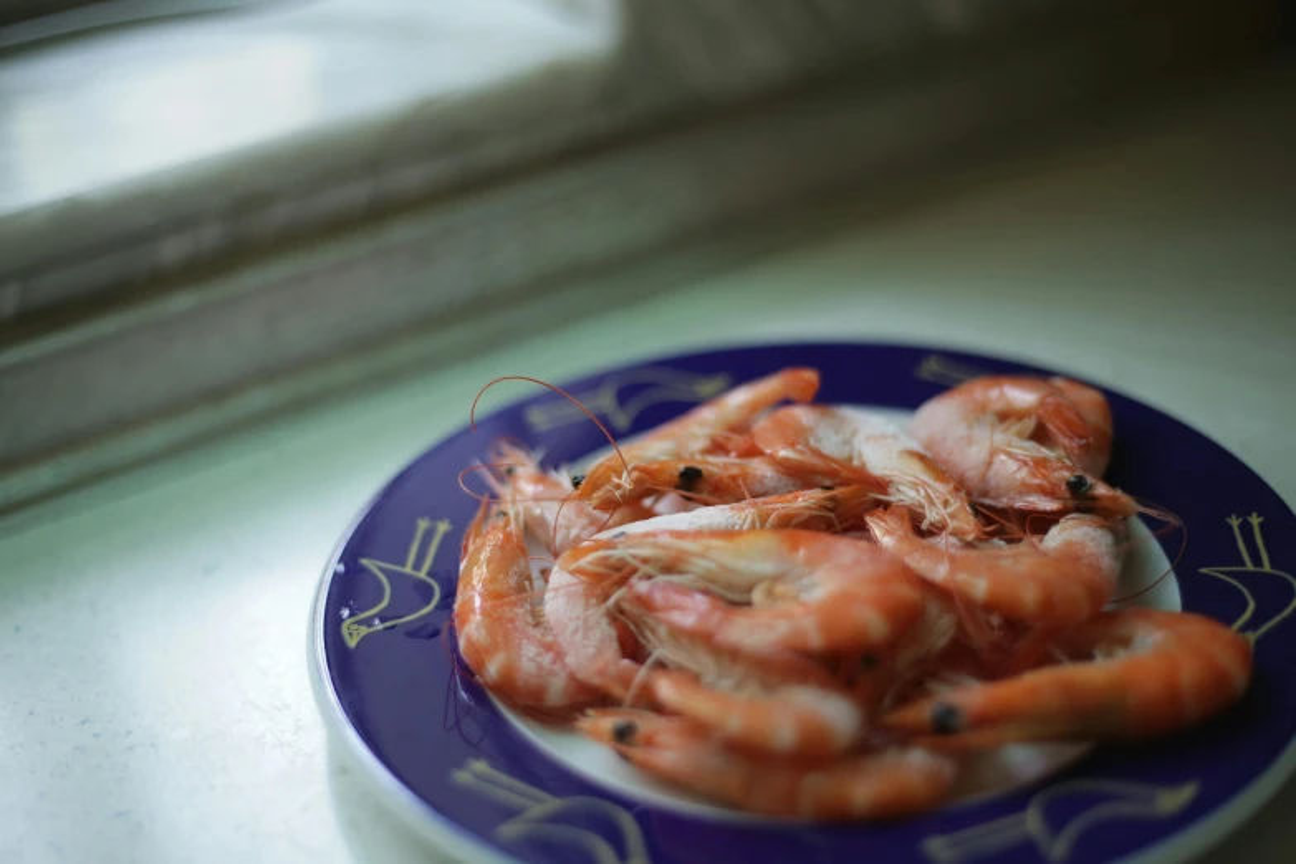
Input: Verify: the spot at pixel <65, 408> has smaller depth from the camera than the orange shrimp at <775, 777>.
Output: no
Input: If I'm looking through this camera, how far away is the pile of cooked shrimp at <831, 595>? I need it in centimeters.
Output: Approximately 39.5 cm.
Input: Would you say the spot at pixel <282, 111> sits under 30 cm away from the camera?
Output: no
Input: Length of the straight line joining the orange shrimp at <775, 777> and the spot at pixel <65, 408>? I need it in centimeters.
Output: I get 27.5 cm.
